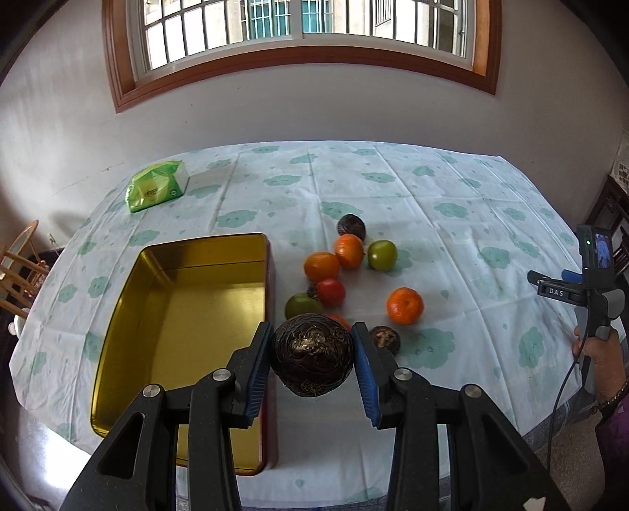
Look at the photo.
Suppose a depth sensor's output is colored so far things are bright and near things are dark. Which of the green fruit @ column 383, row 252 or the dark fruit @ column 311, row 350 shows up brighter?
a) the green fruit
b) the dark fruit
a) the green fruit
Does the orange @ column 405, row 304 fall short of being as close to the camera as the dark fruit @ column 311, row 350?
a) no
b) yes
b) yes
